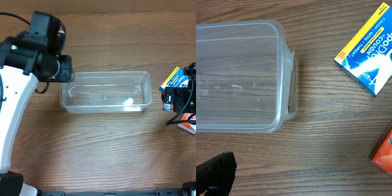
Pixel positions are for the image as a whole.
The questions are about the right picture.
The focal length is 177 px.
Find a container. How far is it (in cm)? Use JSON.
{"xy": [209, 76], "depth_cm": 32.7}
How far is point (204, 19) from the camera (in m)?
0.339
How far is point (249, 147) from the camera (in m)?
0.304
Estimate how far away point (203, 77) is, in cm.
32.9
